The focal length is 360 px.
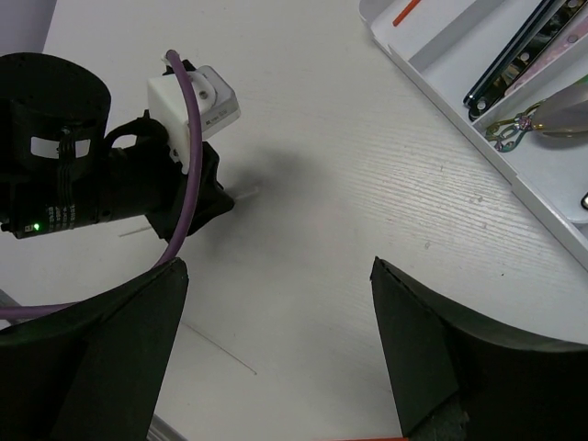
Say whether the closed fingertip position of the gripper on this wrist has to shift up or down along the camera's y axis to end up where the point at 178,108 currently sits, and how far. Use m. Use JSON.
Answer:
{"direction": "up", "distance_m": 0.096}

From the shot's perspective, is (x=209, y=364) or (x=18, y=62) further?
(x=209, y=364)

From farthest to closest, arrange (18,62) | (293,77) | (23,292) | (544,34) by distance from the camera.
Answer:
1. (23,292)
2. (293,77)
3. (544,34)
4. (18,62)

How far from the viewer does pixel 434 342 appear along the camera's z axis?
3.30 inches

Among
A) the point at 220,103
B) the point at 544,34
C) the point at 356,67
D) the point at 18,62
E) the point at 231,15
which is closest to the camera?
the point at 18,62

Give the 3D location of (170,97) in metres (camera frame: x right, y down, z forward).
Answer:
(-0.085, -0.088, 0.245)

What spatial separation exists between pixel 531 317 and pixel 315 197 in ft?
0.682

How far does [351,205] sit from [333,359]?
0.146 metres

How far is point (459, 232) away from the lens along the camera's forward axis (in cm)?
29.8

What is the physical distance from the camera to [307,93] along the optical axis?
38.1 centimetres

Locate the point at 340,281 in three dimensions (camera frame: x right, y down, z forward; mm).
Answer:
(44, 52, 340)

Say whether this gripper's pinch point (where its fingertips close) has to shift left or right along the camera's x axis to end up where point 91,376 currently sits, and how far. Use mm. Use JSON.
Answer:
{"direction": "left", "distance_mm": 39}

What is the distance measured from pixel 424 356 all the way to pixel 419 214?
0.241 m

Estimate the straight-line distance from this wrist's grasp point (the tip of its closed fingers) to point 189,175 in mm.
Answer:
126

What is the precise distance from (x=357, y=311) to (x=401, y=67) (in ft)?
0.747

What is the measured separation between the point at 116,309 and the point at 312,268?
273 mm

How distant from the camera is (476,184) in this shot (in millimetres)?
296

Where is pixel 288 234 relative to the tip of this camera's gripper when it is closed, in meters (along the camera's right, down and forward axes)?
(0.000, -0.008, 0.223)

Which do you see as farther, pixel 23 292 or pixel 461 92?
pixel 23 292

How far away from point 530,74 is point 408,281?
25.9 centimetres

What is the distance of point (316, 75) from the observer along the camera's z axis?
378 mm

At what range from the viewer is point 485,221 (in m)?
0.290

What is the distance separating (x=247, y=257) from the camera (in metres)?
0.392

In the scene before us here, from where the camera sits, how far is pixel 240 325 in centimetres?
38.6

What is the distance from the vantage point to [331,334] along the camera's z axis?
339 millimetres

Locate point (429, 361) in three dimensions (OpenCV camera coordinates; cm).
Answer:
(3.3, 3.3, 8.7)

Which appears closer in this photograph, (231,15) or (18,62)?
(18,62)
